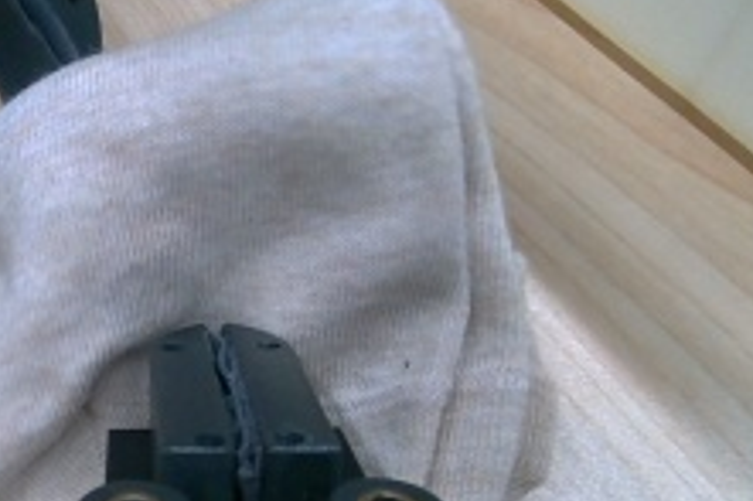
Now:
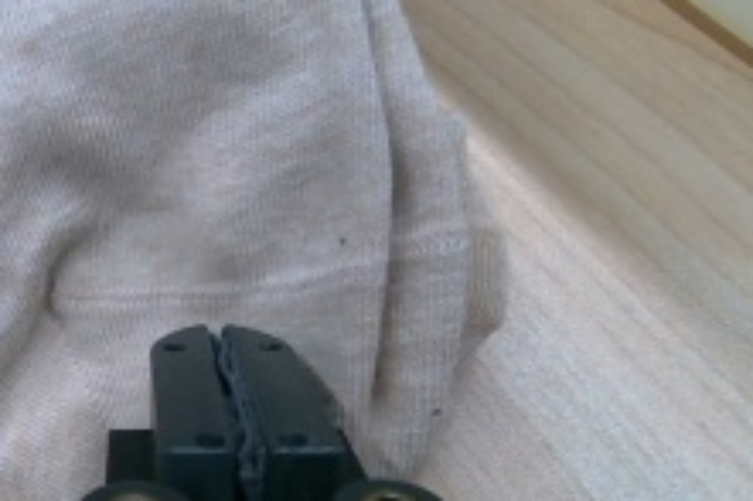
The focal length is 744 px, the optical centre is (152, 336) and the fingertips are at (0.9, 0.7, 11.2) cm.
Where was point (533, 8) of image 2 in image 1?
[600, 157]
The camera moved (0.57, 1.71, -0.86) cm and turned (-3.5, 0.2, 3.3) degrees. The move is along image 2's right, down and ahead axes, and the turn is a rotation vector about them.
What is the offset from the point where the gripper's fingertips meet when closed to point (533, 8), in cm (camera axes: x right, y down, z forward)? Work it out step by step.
Match in image 1: (600, 157)
Lens distortion: small
Without the rotation = (600, 157) rotated by (3.5, -0.2, -3.3) degrees = (592, 83)
Shift in y = 83 − 8 = 75 px
Pixels from centre = 83 − 336 = -253 px
Depth = (focal length × move down − pixels from centre × move ahead) ÷ shift = (744 × 1.71 − (-253) × (-0.86)) ÷ 75 = (1272.24 − 217.58) ÷ 75 = 1054.66 ÷ 75 = 14.1 cm
Right of the camera ≈ 7.4 cm
Down from the camera ≈ -6.3 cm
Offset = (right, down, depth) − fingertips = (7.4, -6.3, 14.1) − (0.9, 0.7, 11.2) = (6.5, -7.0, 2.9) cm
If I closed now, would that point be between the fingertips? no
